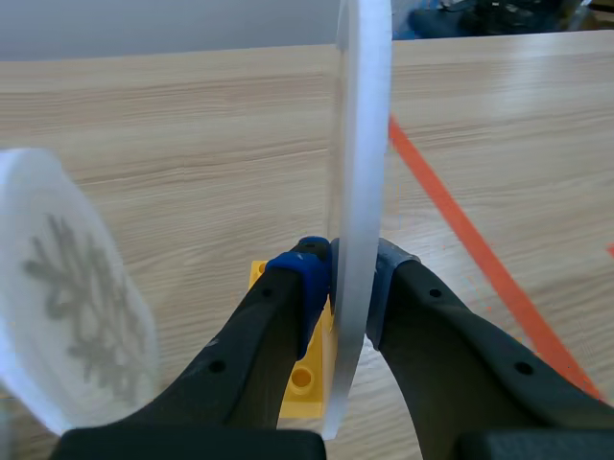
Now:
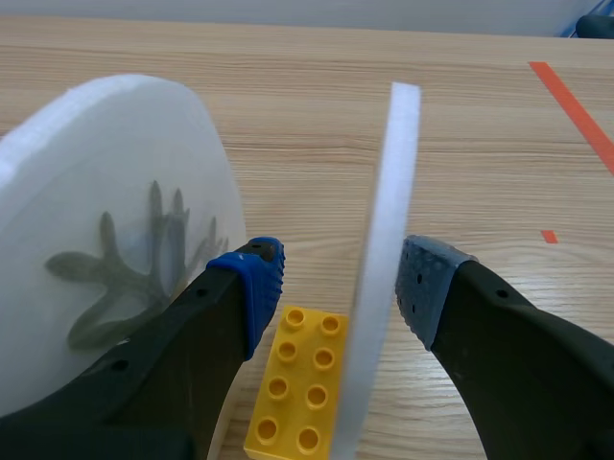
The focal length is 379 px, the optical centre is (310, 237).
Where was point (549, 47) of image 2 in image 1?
hidden
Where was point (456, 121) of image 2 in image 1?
[279, 128]
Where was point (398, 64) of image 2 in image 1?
[228, 82]
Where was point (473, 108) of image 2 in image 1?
[294, 114]
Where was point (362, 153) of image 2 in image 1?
[196, 170]
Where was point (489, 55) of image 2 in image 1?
[309, 63]
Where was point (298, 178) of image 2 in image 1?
[138, 203]
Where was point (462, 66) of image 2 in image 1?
[286, 77]
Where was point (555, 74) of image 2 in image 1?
hidden
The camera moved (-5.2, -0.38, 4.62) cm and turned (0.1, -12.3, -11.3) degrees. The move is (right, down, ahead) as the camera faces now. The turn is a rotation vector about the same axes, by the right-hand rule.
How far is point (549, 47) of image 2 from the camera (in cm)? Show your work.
In image 1: hidden, so can't triangulate
Depth by eye ≈ 41.2 cm
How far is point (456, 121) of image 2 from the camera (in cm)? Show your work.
In image 1: (279, 128)
Lens distortion: small
With the camera's turn undone = (279, 128) rotated by (-0.1, 12.3, 11.3) degrees = (382, 132)
Parallax in x = 382 - 456 = -74 px
Pixels from centre = 382 - 310 = 72 px
Depth = (focal length × move right - pixels from centre × move ahead) / parallax = (379 × (-5.2) - 72 × 4.62) / (-74) = (-1970.8 - 332.64) / (-74) = -2303.44 / (-74) = 31.1 cm
